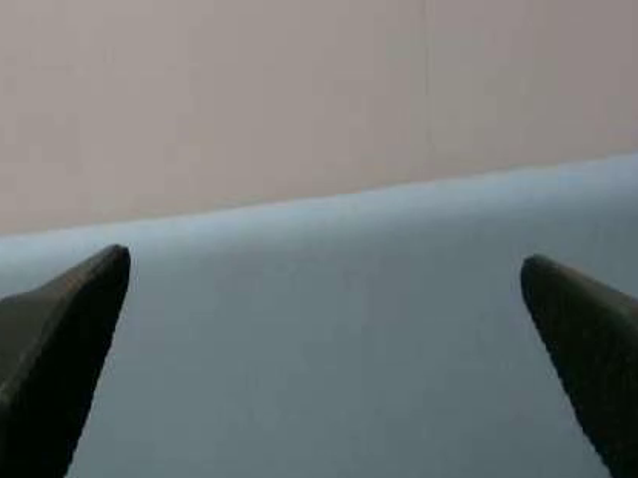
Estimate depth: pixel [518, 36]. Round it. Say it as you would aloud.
Seventy-five centimetres.

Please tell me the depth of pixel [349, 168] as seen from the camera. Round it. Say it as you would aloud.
Eighty centimetres.

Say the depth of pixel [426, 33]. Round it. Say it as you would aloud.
Seventy-six centimetres.

